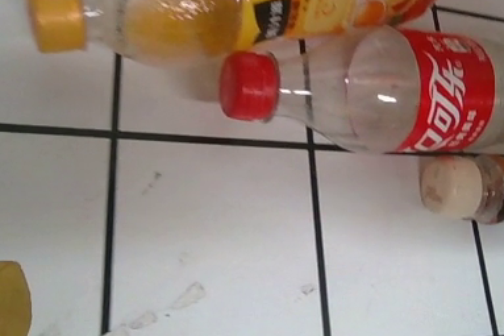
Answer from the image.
[INFO] end effector to the cola bottle @ x=421, y=98 axial: 141 millimeters
[INFO] the cola bottle @ x=421, y=98 left-right relation to gripper: right
